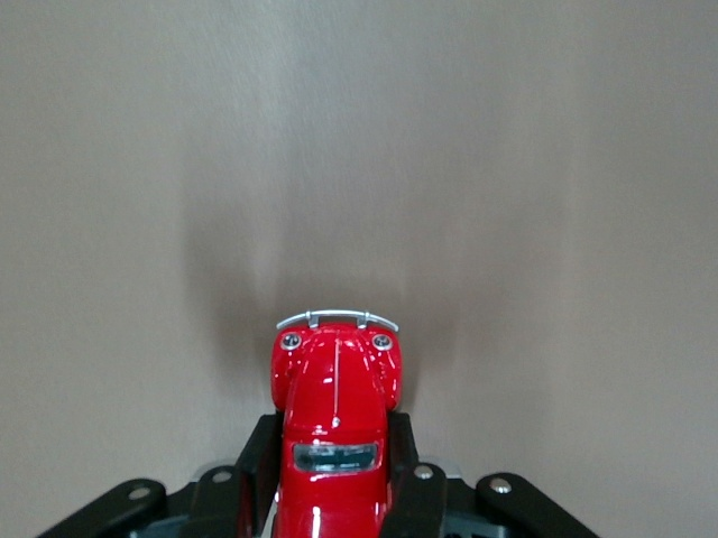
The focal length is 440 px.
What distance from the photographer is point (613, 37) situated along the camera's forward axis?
15.5cm

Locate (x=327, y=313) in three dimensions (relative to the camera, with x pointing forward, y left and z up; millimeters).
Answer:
(157, 13, -14)

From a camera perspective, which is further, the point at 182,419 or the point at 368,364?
the point at 182,419

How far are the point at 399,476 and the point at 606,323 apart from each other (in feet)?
0.338

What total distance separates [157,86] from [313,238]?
0.075 m

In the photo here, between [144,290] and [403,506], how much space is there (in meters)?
0.116

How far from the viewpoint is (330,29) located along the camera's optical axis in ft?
0.493

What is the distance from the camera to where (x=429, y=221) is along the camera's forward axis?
15.9 centimetres

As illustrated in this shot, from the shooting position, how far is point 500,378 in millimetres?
166

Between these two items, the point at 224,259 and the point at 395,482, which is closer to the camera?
the point at 395,482

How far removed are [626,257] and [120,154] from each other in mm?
189

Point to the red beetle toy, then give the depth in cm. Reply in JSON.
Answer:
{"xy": [334, 430], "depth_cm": 12.5}

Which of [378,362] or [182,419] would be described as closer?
[378,362]

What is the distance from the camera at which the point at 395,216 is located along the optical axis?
0.158 metres

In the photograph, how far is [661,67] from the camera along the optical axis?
0.157 meters

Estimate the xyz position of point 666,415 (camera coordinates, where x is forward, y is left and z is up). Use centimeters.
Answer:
(17.1, -12.1, -5.6)

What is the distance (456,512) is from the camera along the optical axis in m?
0.107

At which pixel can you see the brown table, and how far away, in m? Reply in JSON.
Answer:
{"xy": [359, 135], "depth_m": 0.154}

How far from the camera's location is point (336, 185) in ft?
0.511
